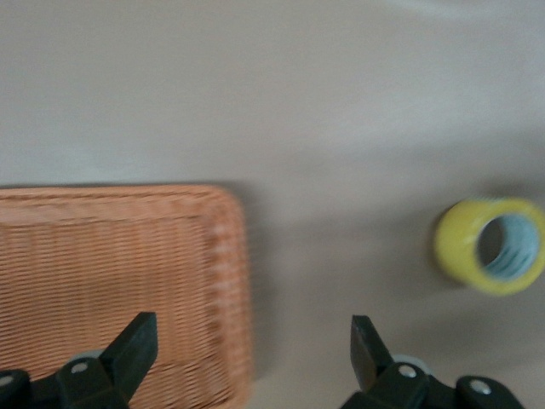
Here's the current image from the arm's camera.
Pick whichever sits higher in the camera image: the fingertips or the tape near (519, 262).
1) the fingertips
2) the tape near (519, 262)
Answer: 2
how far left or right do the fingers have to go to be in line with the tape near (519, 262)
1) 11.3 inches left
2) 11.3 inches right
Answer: 2
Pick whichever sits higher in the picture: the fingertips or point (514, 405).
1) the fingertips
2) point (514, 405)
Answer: 1
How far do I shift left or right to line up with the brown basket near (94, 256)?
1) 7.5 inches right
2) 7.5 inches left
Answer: 2
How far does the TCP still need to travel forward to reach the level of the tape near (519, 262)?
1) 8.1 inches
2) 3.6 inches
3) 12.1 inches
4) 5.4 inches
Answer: 1
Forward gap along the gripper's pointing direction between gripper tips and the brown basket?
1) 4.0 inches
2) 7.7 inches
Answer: 2
